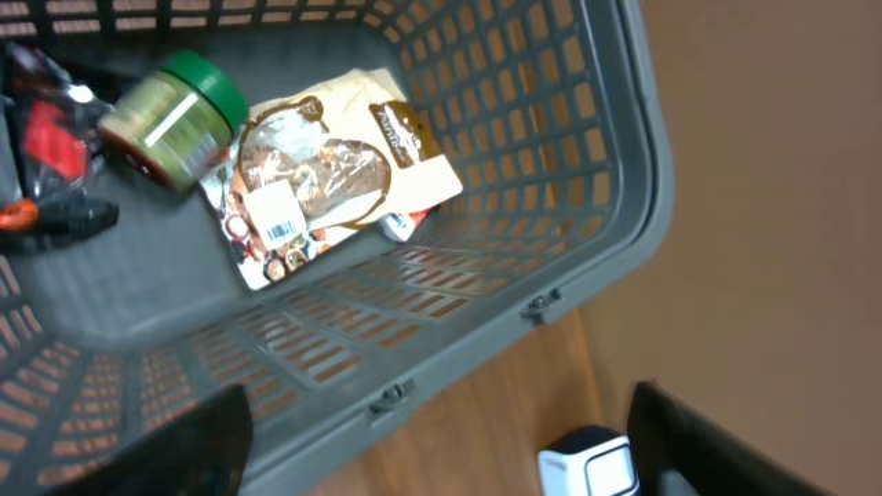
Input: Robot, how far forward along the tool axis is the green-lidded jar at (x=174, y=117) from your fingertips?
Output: The green-lidded jar at (x=174, y=117): 24 cm.
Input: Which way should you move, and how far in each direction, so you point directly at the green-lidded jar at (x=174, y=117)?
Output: Shift 19 cm left and 2 cm up.
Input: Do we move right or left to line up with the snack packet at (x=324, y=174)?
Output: For the snack packet at (x=324, y=174), it's left.
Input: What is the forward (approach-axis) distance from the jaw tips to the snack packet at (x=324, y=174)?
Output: Looks like 32 cm.
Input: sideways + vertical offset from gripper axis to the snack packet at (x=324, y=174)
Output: Shift 11 cm left and 5 cm down.
